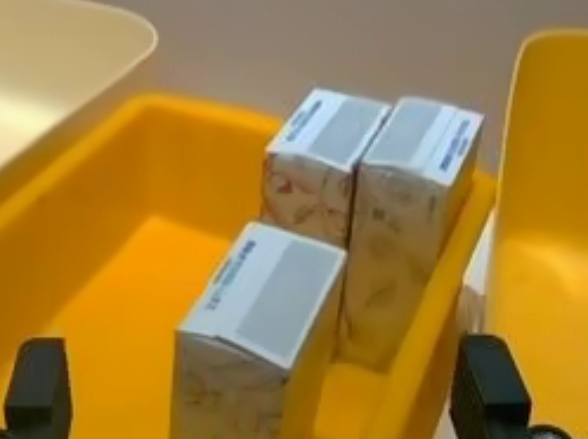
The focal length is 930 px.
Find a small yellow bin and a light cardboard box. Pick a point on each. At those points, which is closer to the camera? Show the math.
Small yellow bin: pixel (105, 246), depth ~ 44.9 cm
Light cardboard box: pixel (416, 175), depth ~ 34.0 cm
Comparison: 34.0 < 44.9
Answer: light cardboard box
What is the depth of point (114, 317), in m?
0.424
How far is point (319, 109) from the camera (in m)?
0.385
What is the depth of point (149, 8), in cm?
54.9
